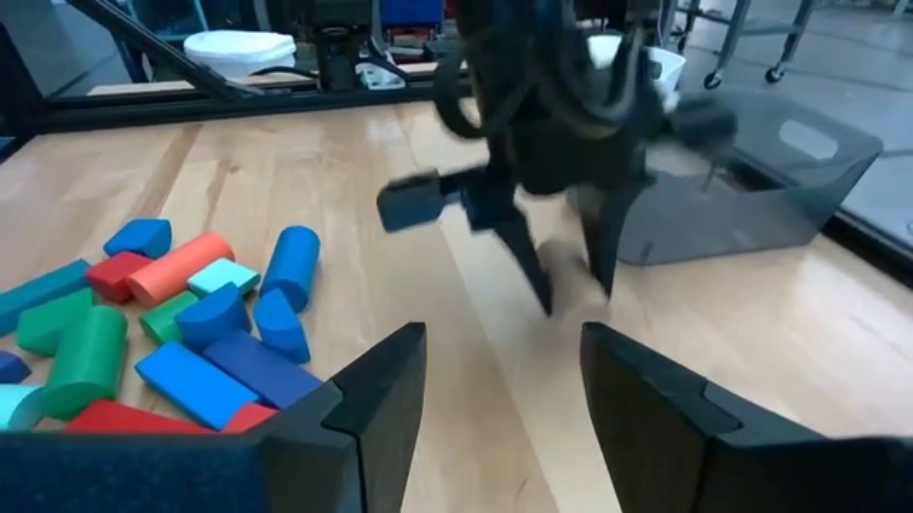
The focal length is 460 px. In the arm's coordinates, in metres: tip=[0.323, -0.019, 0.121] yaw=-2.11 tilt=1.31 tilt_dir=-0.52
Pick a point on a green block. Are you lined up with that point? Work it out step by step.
Green block: pixel (49, 318)
Spot straight below the gripper: below the picture
Offset right in the picture ~ -0.262 m
Offset up in the picture ~ 0.122 m
Picture right, in the arm's axes = (cos(yaw), sin(yaw)) = (cos(-2.11), sin(-2.11)) = (-0.513, -0.858)
Picture up, in the arm's axes = (-sin(yaw), cos(yaw)) = (0.858, -0.513)
Move = offset right * picture right + offset up * picture up = -0.262 * (-0.513, -0.858) + 0.122 * (0.858, -0.513) = (0.239, 0.162) m
Target = tip + move = (0.323, -0.019) + (0.239, 0.162) = (0.562, 0.143) m
Distance to move = sqrt(0.239**2 + 0.162**2) = 0.289 m
Lined up (within 0.02 m)? 0.289 >= 0.02, so no
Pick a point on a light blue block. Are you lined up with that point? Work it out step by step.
Light blue block: pixel (223, 272)
Spot straight below the gripper: below the picture
Offset right in the picture ~ -0.177 m
Offset up in the picture ~ 0.169 m
Picture right, in the arm's axes = (cos(yaw), sin(yaw)) = (cos(-2.11), sin(-2.11)) = (-0.513, -0.858)
Picture up, in the arm's axes = (-sin(yaw), cos(yaw)) = (0.858, -0.513)
Move = offset right * picture right + offset up * picture up = -0.177 * (-0.513, -0.858) + 0.169 * (0.858, -0.513) = (0.236, 0.065) m
Target = tip + move = (0.323, -0.019) + (0.236, 0.065) = (0.559, 0.046) m
Distance to move = sqrt(0.236**2 + 0.065**2) = 0.245 m
Lined up (within 0.02 m)? 0.245 >= 0.02, so no
